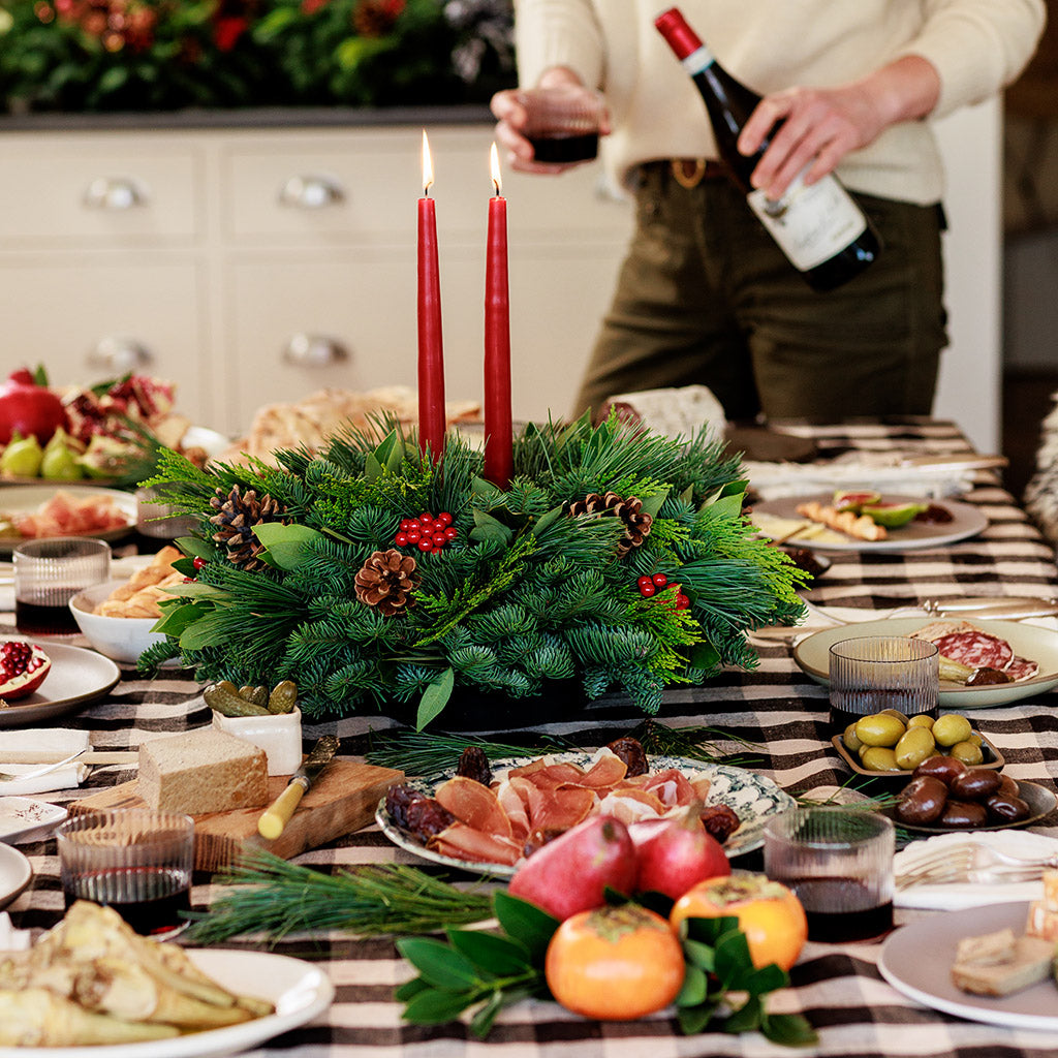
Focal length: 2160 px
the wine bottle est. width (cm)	6
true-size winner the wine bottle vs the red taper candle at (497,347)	wine bottle
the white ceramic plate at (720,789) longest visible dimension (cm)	24
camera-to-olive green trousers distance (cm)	258
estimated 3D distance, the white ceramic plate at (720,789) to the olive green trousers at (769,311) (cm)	134
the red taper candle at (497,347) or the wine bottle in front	red taper candle
